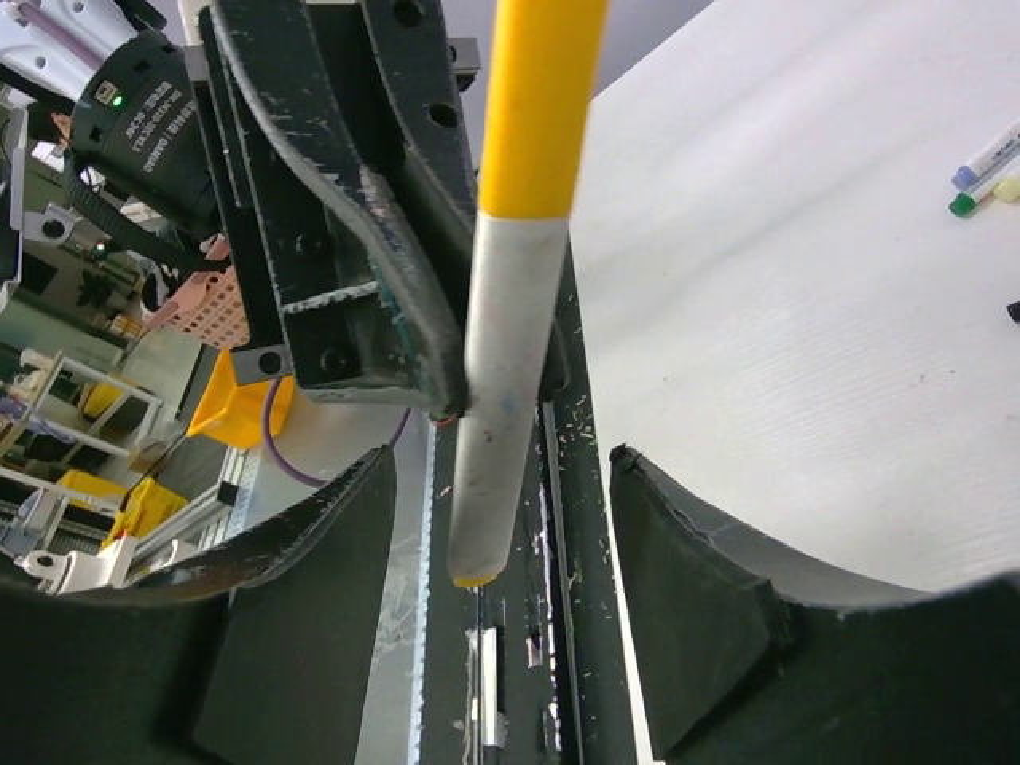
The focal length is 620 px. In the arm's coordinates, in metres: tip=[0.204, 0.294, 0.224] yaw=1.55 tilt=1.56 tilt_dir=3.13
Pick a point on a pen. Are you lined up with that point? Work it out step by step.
Pen: pixel (547, 40)
Spot straight below the gripper: (502, 454)
Offset right in the picture ≈ 0.069 m
Offset up in the picture ≈ -0.011 m (as if seen from straight overhead; perspective puts the point's pixel above the landing spot)
Picture right, in the arm's axes = (cos(yaw), sin(yaw)) = (cos(1.55), sin(1.55)) = (0.021, 1.000)
Picture up, in the arm's axes = (-sin(yaw), cos(yaw)) = (-1.000, 0.021)
Move = offset right × picture right + offset up × picture up = 0.069 × (0.021, 1.000) + (-0.011) × (-1.000, 0.021) = (0.012, 0.069) m
Target = tip + move = (0.204, 0.294) + (0.012, 0.069) = (0.216, 0.363) m
Distance to move = √(0.012² + 0.069²) = 0.070 m
Lined up (within 0.02 m)? 0.070 ≥ 0.02, so no
